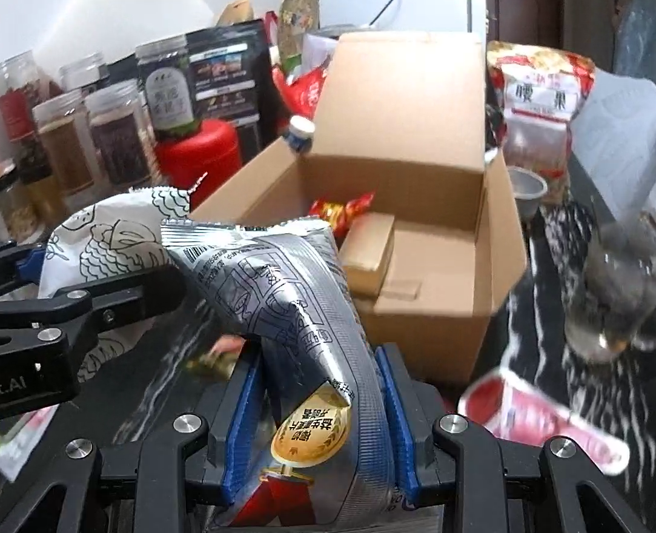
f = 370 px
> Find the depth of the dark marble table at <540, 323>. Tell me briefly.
33.3 cm from the camera.
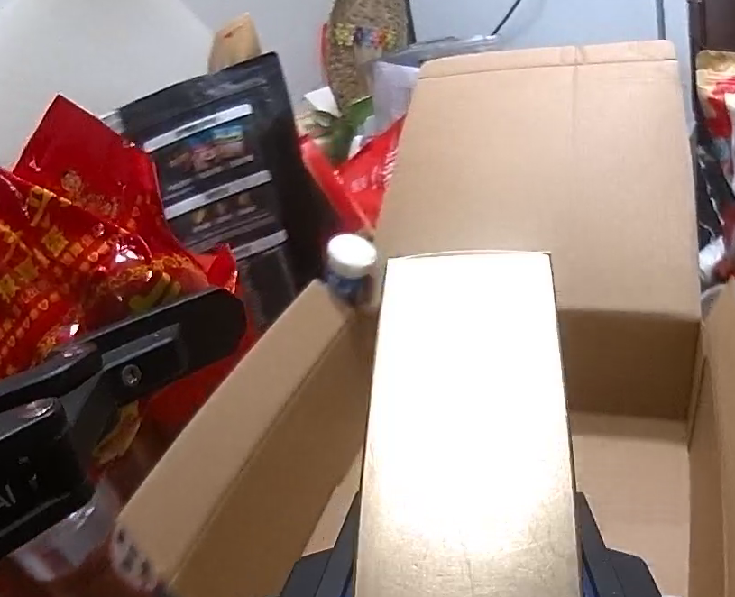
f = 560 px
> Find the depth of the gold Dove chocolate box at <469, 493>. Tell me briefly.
8.4 cm from the camera.
